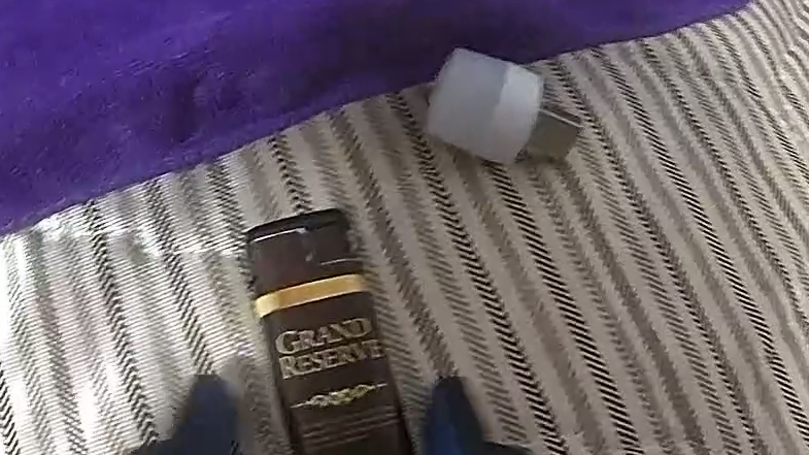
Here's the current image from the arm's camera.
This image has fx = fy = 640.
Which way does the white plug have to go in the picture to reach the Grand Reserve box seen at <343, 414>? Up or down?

down

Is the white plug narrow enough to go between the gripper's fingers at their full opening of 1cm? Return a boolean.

false

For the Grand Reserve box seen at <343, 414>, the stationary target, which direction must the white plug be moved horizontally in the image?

left

